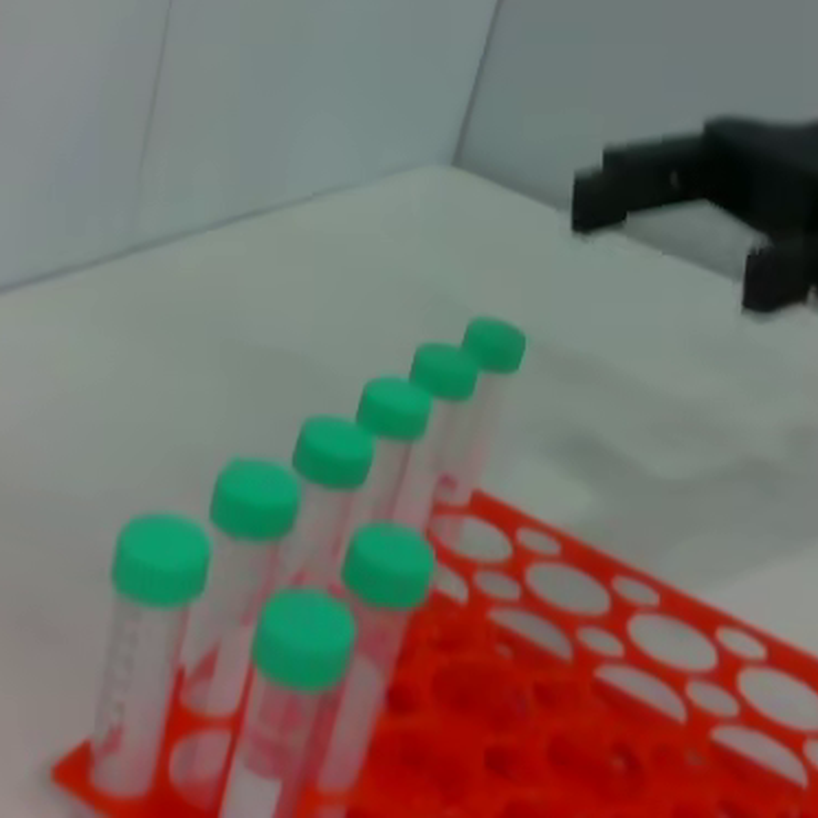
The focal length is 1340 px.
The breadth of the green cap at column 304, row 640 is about 0.8 inches.
